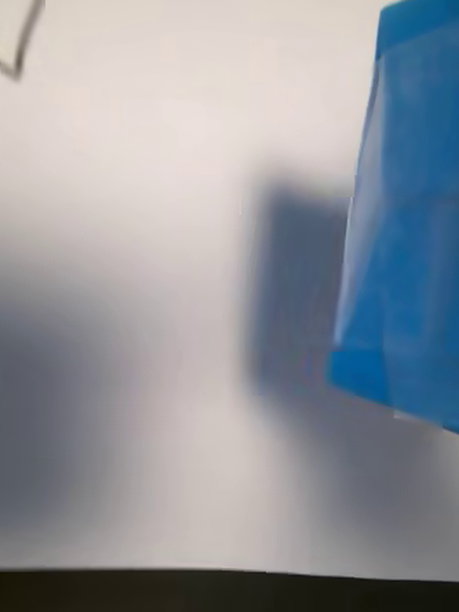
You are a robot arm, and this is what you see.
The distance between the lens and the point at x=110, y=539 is ten centimetres.
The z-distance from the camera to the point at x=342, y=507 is thirteen centimetres.
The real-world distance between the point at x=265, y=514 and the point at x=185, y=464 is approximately three centimetres.
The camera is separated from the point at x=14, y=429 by ten centimetres.
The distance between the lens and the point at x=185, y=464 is eleven centimetres.
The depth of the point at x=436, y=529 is fourteen centimetres.
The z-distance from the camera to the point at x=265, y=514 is twelve centimetres.
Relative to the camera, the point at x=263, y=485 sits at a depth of twelve centimetres.
